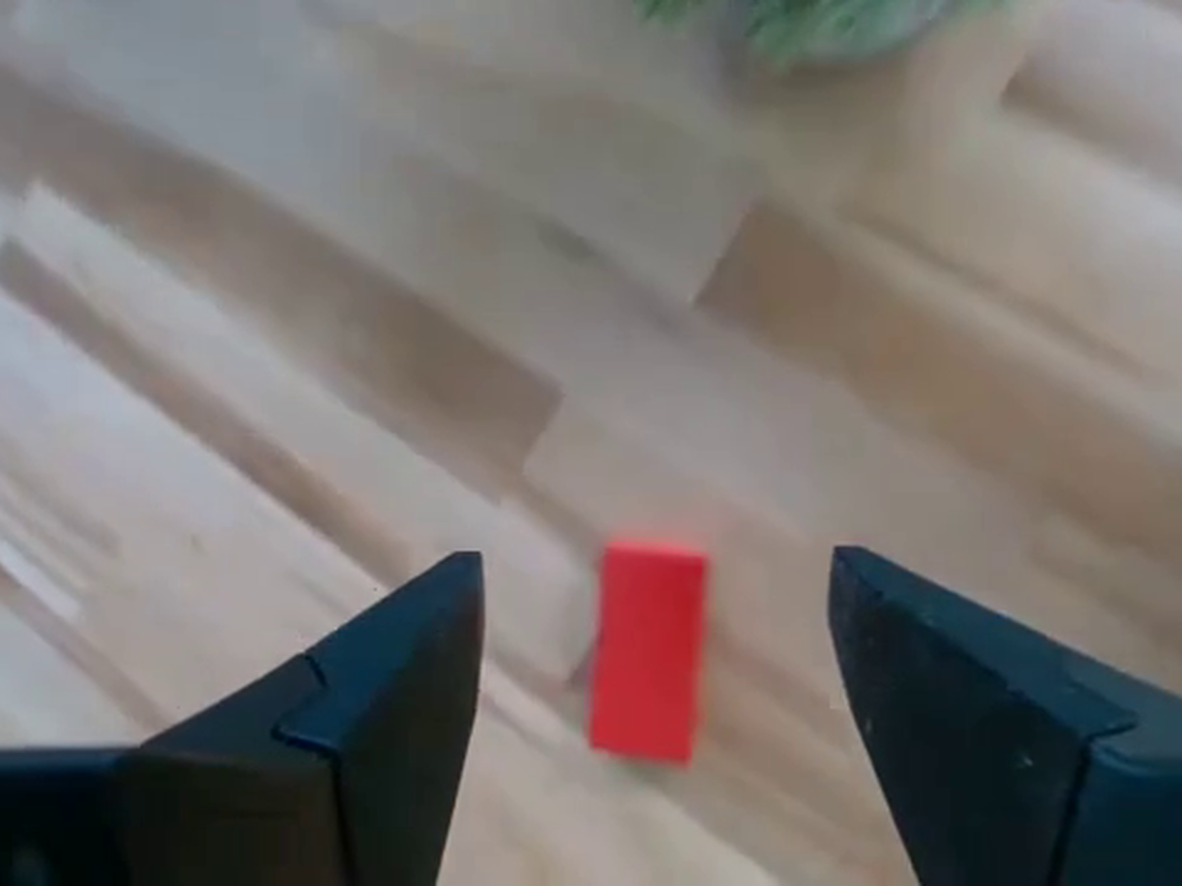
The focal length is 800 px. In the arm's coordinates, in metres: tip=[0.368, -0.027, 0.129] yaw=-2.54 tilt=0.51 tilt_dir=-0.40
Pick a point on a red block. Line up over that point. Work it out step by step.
Red block: at (653, 574)
Spot straight below the gripper: (755, 532)
Offset right in the image ≈ -0.027 m
Offset up in the image ≈ -0.012 m
Image right, in the arm's axes = (cos(yaw), sin(yaw)) = (cos(-2.54), sin(-2.54)) = (-0.824, -0.566)
Image up, in the arm's axes = (-sin(yaw), cos(yaw)) = (0.566, -0.824)
Move = offset right * image right + offset up * image up = -0.027 * (-0.824, -0.566) + (-0.012) * (0.566, -0.824) = (0.015, 0.025) m
New position = tip + move = (0.368, -0.027) + (0.015, 0.025) = (0.383, -0.002) m
Distance to move = sqrt(0.015^2 + 0.025^2) = 0.029 m
Lined up before the move (within 0.02 m)? 0.029 >= 0.02, so no
